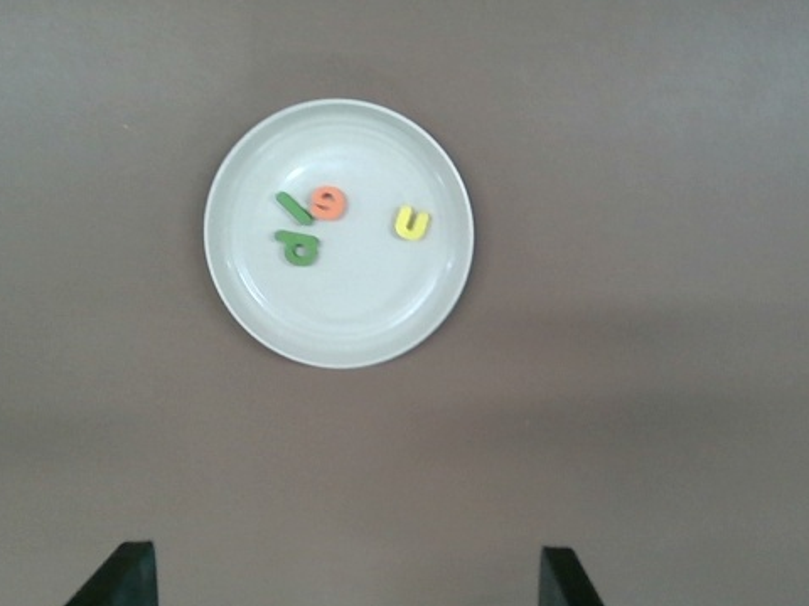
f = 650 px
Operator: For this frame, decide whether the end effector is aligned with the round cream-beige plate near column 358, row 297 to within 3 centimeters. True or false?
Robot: false
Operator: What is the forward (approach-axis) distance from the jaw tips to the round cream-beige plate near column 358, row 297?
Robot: 35.8 centimeters
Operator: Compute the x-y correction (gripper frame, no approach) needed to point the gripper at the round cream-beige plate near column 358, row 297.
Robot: 1.6 centimeters to the left; 4.0 centimeters up
